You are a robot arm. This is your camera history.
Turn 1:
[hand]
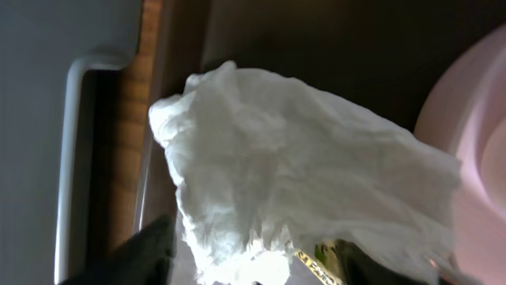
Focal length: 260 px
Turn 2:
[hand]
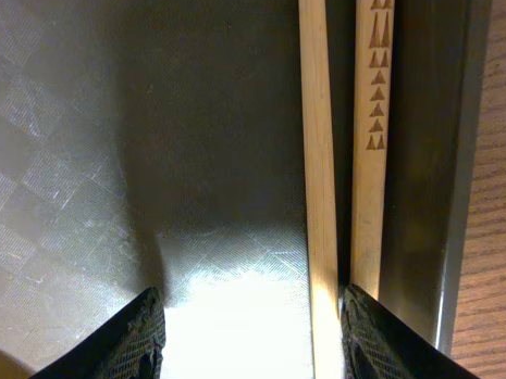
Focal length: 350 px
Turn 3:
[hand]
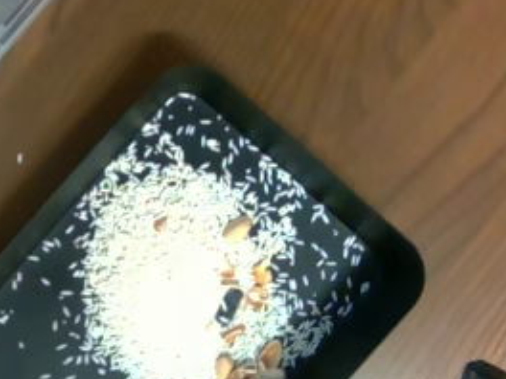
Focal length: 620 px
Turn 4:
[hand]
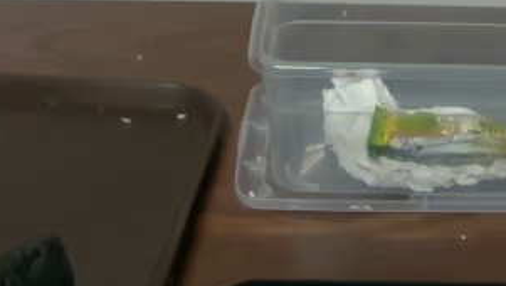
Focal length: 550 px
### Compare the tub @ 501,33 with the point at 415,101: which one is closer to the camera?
the point at 415,101

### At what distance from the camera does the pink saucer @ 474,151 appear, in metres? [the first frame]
About 0.101 m from the camera.

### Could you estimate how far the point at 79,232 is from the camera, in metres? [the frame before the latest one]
Somewhere near 0.364 m.

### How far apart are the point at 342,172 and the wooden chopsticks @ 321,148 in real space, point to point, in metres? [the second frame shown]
~0.010 m

